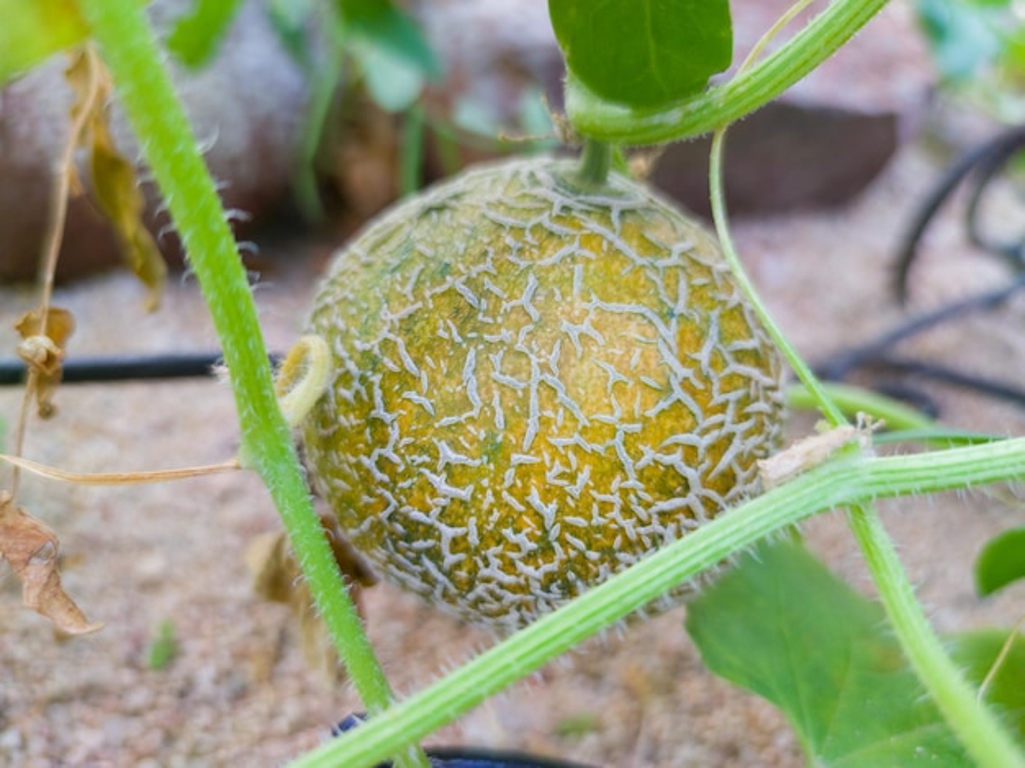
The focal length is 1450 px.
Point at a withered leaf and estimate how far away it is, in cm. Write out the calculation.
Pixel: (115, 174)
Opposite edges: (79, 56), (154, 308)
Size in the image = √((154 − 79)² + (308 − 56)²) = 263 px
Physical size ≈ 8.5 cm
Distance = focal length × physical size ÷ size in the image = 1450 × 8.5 ÷ 263 = 46.9 cm
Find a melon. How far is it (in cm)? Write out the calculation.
Pixel: (534, 387)
Opposite edges: (315, 485), (740, 295)
Size in the image = √((740 − 315)² + (485 − 295)²) = 466 px
Physical size ≈ 13.0 cm
Distance = focal length × physical size ÷ size in the image = 1450 × 13.0 ÷ 466 = 40.5 cm
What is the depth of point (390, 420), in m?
0.405
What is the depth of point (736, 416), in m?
0.408
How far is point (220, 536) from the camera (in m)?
0.592
